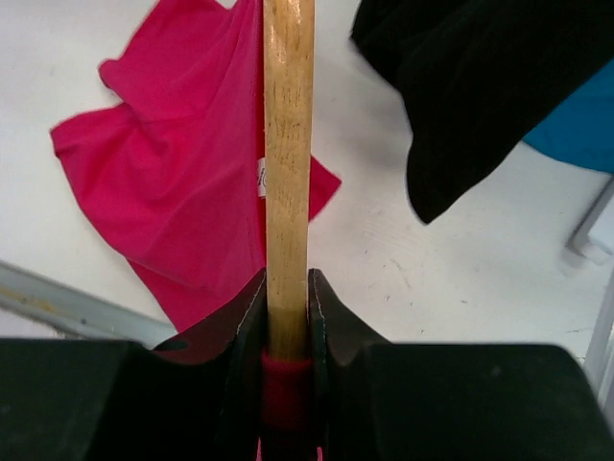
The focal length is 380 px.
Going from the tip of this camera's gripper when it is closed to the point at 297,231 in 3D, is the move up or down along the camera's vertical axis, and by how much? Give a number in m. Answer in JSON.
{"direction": "up", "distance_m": 0.018}

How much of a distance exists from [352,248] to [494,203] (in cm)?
16.6

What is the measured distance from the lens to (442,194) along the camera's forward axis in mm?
204

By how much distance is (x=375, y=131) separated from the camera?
0.408 meters

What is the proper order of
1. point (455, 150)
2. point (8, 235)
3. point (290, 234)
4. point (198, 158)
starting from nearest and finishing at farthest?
point (290, 234)
point (455, 150)
point (198, 158)
point (8, 235)

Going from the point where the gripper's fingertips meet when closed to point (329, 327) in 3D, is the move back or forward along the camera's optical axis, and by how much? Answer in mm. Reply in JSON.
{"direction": "back", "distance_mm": 62}

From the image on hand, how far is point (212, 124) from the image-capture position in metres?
0.356

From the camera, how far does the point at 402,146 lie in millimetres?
409

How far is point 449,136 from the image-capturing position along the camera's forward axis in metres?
0.204

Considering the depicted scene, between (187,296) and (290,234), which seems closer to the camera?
(290,234)

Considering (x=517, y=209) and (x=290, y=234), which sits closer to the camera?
(x=290, y=234)

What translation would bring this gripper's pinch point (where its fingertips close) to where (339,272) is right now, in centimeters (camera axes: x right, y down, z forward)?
(4.0, 2.2, 25.1)

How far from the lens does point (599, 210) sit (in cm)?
39.6

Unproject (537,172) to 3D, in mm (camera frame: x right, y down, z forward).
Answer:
(257, -71, 415)

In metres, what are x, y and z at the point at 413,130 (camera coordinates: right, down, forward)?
(0.070, -0.070, 0.247)

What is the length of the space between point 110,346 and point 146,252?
34.2 cm

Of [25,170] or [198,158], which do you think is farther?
[25,170]

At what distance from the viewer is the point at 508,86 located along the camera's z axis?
16.8 centimetres

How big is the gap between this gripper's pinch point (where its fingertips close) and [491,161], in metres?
0.110

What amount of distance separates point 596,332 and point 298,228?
1.544 ft

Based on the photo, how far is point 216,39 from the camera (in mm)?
379

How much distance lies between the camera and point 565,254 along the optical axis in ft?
1.358

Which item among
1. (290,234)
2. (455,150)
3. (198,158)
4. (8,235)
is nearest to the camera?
(290,234)

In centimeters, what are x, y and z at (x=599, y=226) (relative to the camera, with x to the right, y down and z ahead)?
(30.4, -1.0, 38.7)

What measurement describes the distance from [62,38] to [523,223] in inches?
21.09

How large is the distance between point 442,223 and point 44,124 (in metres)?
0.436

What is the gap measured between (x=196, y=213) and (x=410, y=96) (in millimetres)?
202
